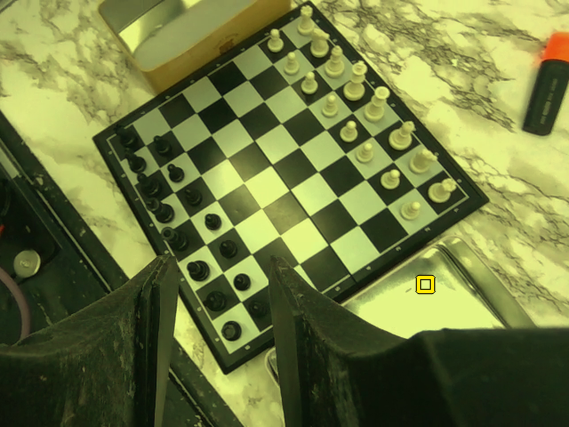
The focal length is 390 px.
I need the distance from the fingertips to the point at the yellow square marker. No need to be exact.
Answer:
26 centimeters
